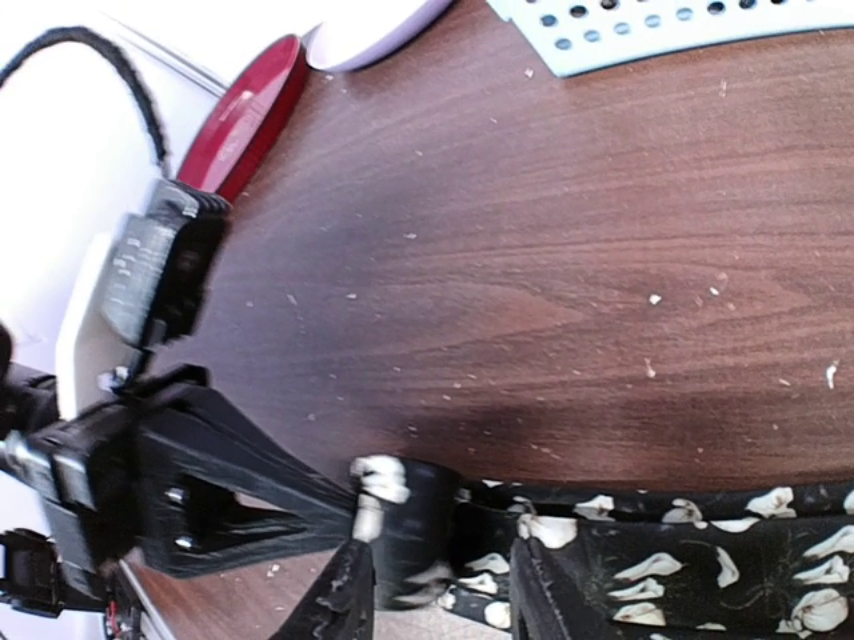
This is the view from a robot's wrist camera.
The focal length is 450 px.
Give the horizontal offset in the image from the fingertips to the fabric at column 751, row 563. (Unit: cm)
right 8.7
